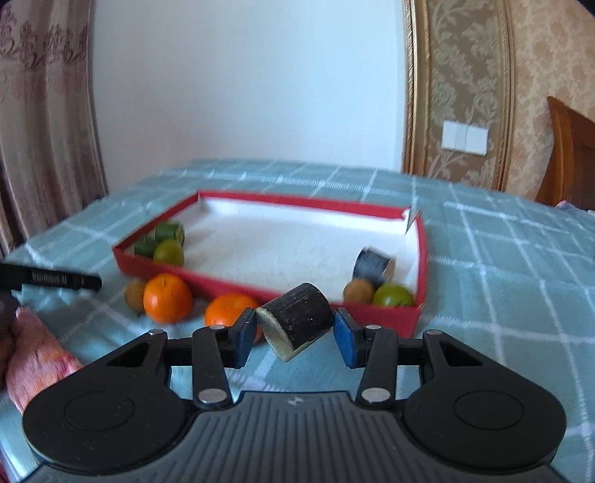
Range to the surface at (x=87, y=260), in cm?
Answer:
Roughly 30.7 centimeters
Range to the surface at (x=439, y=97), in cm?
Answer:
Roughly 67.8 centimeters
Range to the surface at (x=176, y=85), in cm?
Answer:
Roughly 82.3 centimeters
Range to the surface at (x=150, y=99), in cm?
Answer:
Roughly 85.2 centimeters
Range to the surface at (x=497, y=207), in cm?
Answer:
Roughly 44.5 centimeters
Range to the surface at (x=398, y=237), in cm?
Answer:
Roughly 33.5 centimeters
